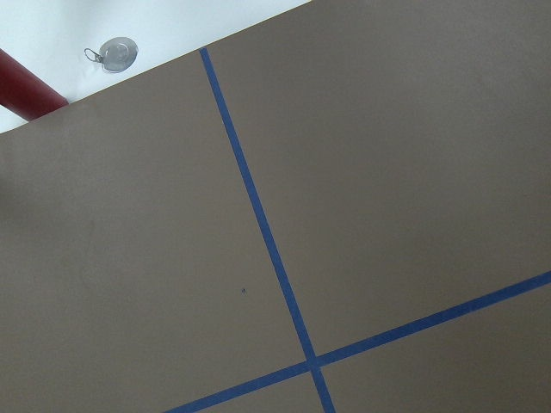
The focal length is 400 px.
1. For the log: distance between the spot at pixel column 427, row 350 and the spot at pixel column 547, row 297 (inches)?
4.9 inches.
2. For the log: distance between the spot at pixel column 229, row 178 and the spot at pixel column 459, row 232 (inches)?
10.0 inches.
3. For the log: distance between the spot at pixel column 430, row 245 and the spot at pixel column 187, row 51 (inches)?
18.0 inches.
